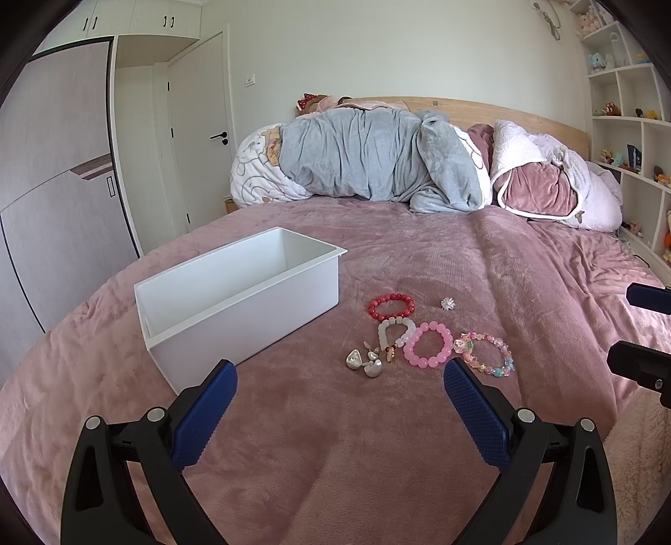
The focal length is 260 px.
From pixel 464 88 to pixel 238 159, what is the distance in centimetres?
130.6

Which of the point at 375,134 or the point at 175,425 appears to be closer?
the point at 175,425

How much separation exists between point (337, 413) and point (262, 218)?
0.755m

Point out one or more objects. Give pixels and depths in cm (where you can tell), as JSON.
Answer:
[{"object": "multicolour bead bracelet", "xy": [486, 353]}, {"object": "white bead bracelet", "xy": [396, 330]}, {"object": "pink bead bracelet", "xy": [428, 350]}, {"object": "empty white box", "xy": [251, 302], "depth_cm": 28.7}, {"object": "red bead bracelet", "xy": [391, 305]}, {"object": "door", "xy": [201, 134], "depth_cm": 173.3}]

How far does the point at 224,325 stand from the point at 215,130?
2164 millimetres

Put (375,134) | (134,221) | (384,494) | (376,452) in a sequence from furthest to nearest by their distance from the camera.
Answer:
(134,221), (375,134), (376,452), (384,494)

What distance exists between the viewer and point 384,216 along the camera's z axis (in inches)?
31.44

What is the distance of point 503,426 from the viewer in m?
0.062

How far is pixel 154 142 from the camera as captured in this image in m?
1.689

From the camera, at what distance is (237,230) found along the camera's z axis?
29.25 inches

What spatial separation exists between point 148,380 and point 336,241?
1.720 ft

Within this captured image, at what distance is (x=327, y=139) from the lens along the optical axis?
36.00 inches

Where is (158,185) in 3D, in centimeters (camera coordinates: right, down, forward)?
(-173.8, -100.4, 190.5)

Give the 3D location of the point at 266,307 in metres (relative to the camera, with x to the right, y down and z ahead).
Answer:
(-0.088, 0.022, 0.308)

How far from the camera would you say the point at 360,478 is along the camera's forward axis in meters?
0.175

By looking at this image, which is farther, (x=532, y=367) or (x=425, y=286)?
(x=425, y=286)

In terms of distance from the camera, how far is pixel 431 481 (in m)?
0.159

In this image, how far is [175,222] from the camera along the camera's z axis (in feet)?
7.330
